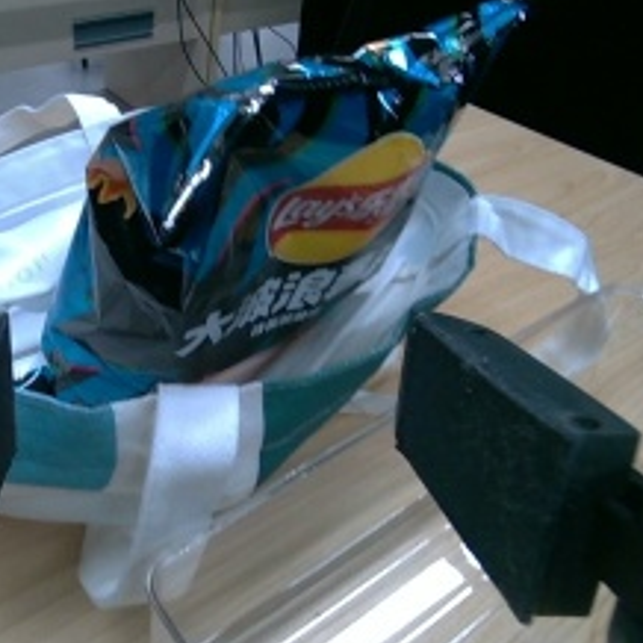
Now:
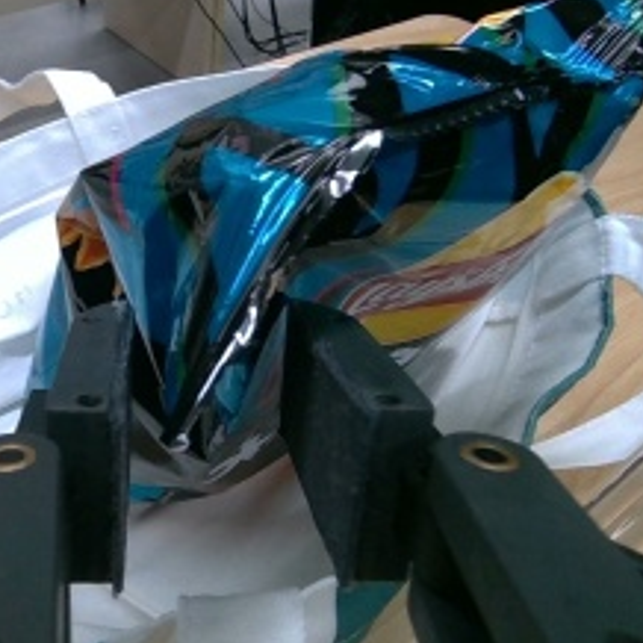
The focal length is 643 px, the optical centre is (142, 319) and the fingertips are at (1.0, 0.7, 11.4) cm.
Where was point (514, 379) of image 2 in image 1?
[410, 310]
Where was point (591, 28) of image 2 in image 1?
[428, 53]
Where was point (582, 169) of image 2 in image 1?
[422, 136]
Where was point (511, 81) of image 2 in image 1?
[361, 70]
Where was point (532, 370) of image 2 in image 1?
[421, 299]
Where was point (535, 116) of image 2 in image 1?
[382, 95]
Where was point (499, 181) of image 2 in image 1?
[356, 131]
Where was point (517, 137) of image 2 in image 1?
[369, 106]
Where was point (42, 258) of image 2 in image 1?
[58, 235]
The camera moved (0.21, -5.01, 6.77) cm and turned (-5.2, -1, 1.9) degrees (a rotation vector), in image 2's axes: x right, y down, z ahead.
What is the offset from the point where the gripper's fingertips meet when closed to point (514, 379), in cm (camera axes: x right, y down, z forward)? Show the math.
In image 1: (410, 310)
Lens distortion: small
Corrected for the turn = (410, 310) rotated by (5.2, 1, -1.9) degrees = (424, 242)
Disparity in y = 242 - 379 = -137 px
Pixels from centre = 242 - 319 = -77 px
Depth = (focal length * move down - pixels from centre * move ahead) / disparity = (643 * (-5.01) - (-77) * 6.77) / (-137) = (-3221.43 - (-521.29)) / (-137) = -2700.14 / (-137) = 19.7 cm
Right of the camera = (x - centre x) * depth / focal length = (514 - 142) * 19.7 / 643 = 11.4 cm
Down from the camera = (y - centre y) * depth / focal length = (379 - 319) * 19.7 / 643 = 1.8 cm
From the fingertips = (right, down, depth) - fingertips = (11.4, 1.8, 19.7) - (1.0, 0.7, 11.4) = (10.4, 1.1, 8.3) cm
Between the fingers? no
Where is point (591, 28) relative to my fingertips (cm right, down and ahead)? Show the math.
In image 1: (428, 53)
Lens distortion: small
Corrected for the turn = (428, 53) rotated by (5.2, 1, -1.9) degrees = (444, -31)
Disparity in x = 444 - 591 = -147 px
Pixels from centre = 444 - 142 = 302 px
Depth = (focal length * move right - pixels from centre * move ahead) / disparity = (643 * 0.21 - 302 * 6.77) / (-147) = (135.03 - 2044.54) / (-147) = -1909.51 / (-147) = 13.0 cm
Right of the camera = (x - centre x) * depth / focal length = (591 - 142) * 13.0 / 643 = 9.1 cm
Down from the camera = (y - centre y) * depth / focal length = (28 - 319) * 13.0 / 643 = -5.9 cm
From the fingertips = (right, down, depth) - fingertips = (9.1, -5.9, 13.0) - (1.0, 0.7, 11.4) = (8.1, -6.6, 1.6) cm
Between the fingers? no
